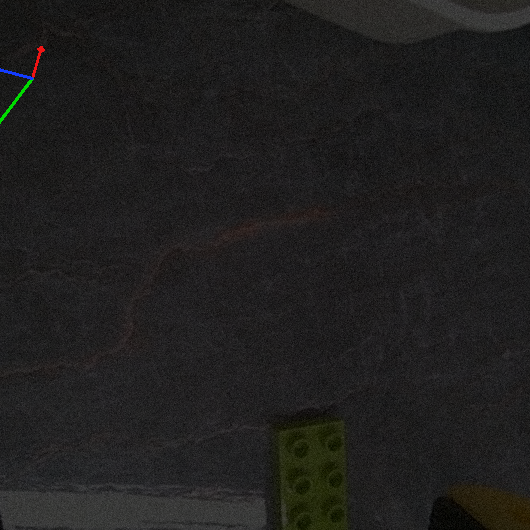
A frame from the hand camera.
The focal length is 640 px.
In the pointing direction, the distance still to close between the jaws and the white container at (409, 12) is 175 mm.
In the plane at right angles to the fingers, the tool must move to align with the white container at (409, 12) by 68 mm right and 60 mm up.
